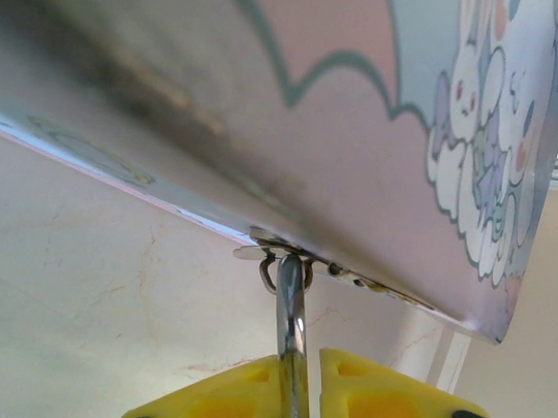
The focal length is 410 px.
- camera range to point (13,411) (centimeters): 9
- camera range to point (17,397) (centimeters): 9
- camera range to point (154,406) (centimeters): 7
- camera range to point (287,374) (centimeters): 7
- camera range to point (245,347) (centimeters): 15
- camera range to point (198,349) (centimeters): 13
